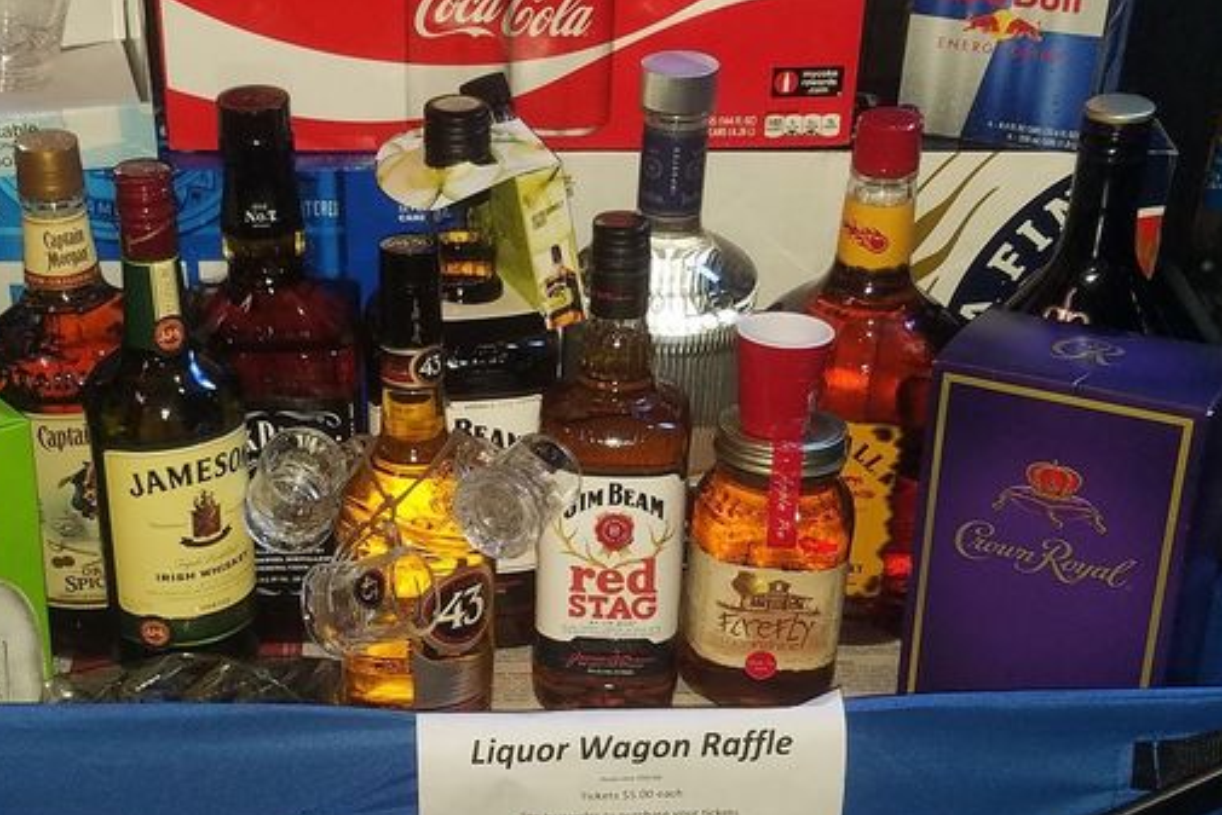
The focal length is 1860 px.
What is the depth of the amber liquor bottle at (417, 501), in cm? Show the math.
Opposite edges: (417, 236), (417, 710)
Actual size ≈ 27.3 cm
Size in pixels = 710 − 236 = 474 px
Distance = focal length × actual size ÷ size in pixels = 1860 × 27.3 ÷ 474 = 107.1 cm
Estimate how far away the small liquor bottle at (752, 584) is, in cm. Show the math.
Opposite edges: (815, 413), (785, 705)
Actual size ≈ 16.9 cm
Size in pixels = √((815 − 785)² + (705 − 413)²) = 294 px
Distance = focal length × actual size ÷ size in pixels = 1860 × 16.9 ÷ 294 = 106.9 cm
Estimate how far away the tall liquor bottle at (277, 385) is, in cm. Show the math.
Opposite edges: (221, 93), (316, 560)
Actual size ≈ 29.2 cm
Size in pixels = √((316 − 221)² + (560 − 93)²) = 477 px
Distance = focal length × actual size ÷ size in pixels = 1860 × 29.2 ÷ 477 = 113.9 cm
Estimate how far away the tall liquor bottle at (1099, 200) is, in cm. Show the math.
Opposite edges: (1100, 94), (1099, 330)
Actual size ≈ 14.6 cm
Size in pixels = √((1100 − 1099)² + (330 − 94)²) = 236 px
Distance = focal length × actual size ÷ size in pixels = 1860 × 14.6 ÷ 236 = 115.1 cm
